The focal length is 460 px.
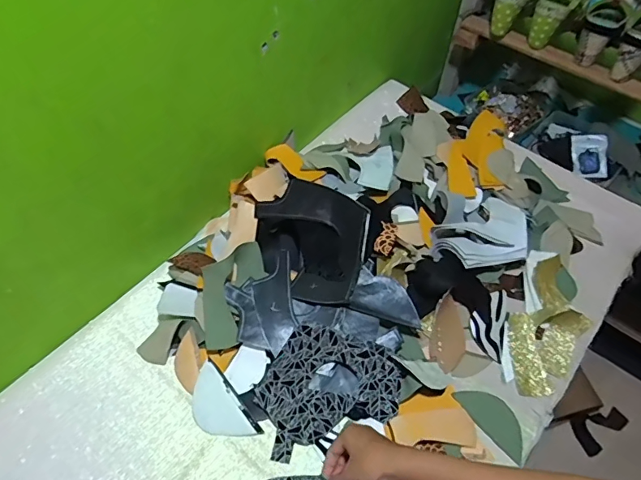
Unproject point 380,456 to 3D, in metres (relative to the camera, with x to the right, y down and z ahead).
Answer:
(0.064, 0.231, 0.487)

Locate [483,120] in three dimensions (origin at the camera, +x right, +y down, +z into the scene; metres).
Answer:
(0.309, -0.226, 0.864)

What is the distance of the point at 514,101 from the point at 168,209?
85.5cm

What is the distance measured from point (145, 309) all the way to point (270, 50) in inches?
17.31

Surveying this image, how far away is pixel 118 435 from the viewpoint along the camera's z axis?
615 mm

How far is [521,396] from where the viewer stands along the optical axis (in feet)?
2.155

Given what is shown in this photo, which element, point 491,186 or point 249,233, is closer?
point 249,233

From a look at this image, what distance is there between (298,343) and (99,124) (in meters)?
0.381

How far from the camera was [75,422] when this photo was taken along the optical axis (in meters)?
0.619

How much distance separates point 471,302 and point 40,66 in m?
0.638

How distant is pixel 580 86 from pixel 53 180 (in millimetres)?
1256

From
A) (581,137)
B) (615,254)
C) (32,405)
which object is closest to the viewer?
(32,405)

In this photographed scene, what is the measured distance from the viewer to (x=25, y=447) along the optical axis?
23.51 inches

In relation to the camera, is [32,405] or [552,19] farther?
[552,19]

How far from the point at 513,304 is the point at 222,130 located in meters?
0.544

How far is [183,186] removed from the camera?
71.9 cm

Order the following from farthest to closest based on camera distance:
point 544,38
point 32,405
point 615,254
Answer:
point 544,38, point 615,254, point 32,405

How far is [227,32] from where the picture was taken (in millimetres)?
599

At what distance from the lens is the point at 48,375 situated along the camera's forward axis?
0.650 metres

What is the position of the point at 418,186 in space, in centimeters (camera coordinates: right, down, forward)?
(17.3, -9.4, 81.2)

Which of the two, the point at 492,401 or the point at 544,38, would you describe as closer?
the point at 492,401

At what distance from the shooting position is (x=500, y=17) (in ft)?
3.030

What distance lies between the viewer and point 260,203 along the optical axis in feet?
2.334
